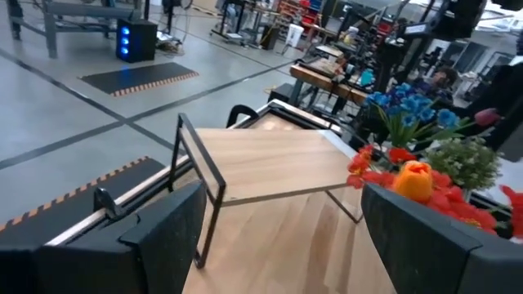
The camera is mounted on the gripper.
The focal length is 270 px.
side shift to align with the orange tulip at (413, 182) = Right: 5.2 inches
the orange tulip at (413, 182) along-axis offset from fingertips = 5.0 inches
